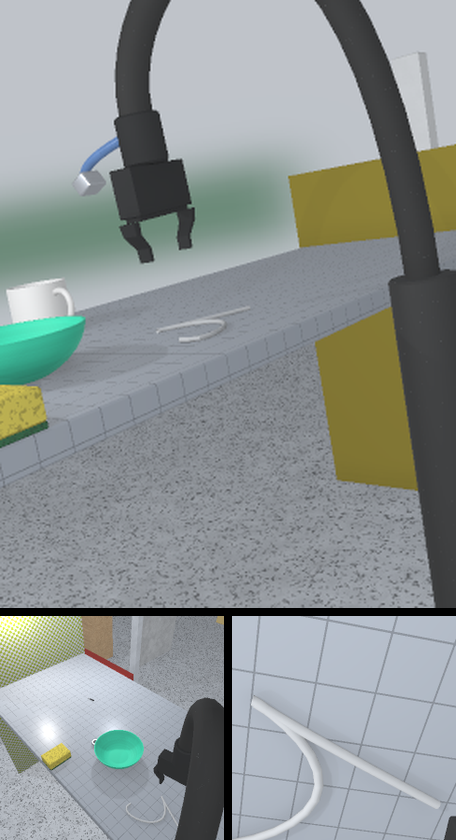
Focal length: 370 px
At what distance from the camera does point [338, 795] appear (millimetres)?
The depth is 252 mm.
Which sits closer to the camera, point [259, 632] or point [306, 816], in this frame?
Point [259, 632] is closer.
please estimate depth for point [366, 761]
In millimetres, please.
Approximately 238 mm.
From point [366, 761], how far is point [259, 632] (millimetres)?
Best guess: 100 mm.
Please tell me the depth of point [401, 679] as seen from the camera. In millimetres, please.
About 217 mm.
